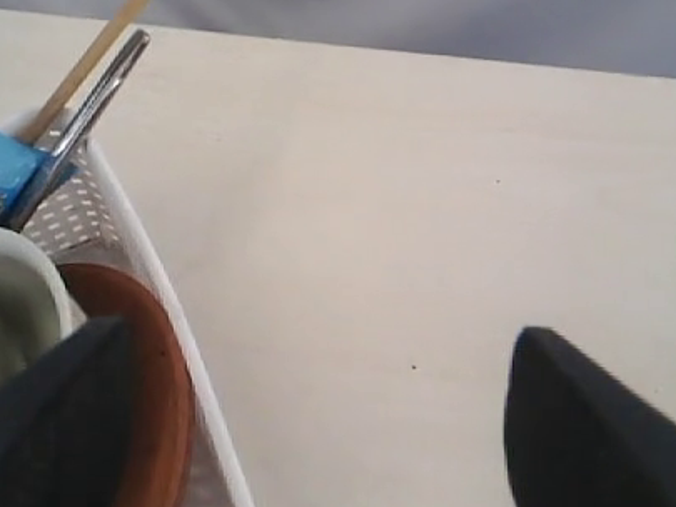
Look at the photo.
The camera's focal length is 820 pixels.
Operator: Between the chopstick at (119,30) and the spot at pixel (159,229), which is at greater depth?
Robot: the spot at pixel (159,229)
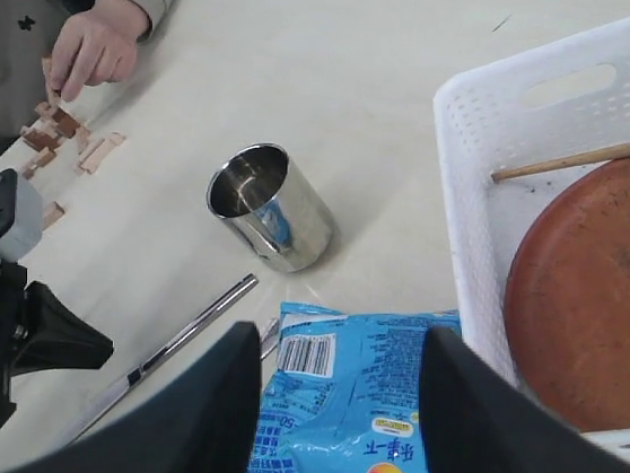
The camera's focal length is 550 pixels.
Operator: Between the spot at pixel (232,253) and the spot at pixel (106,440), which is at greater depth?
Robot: the spot at pixel (232,253)
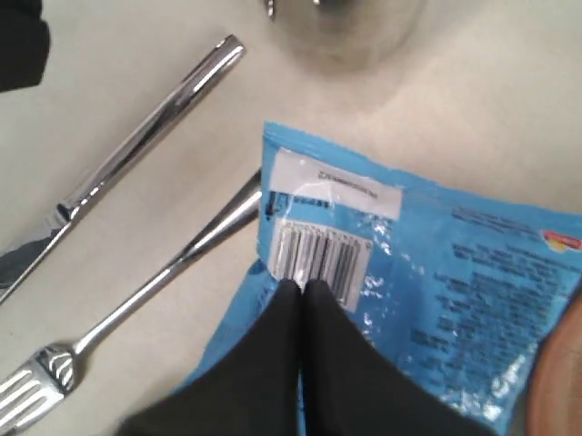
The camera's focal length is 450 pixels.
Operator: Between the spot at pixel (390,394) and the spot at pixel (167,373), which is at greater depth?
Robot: the spot at pixel (167,373)
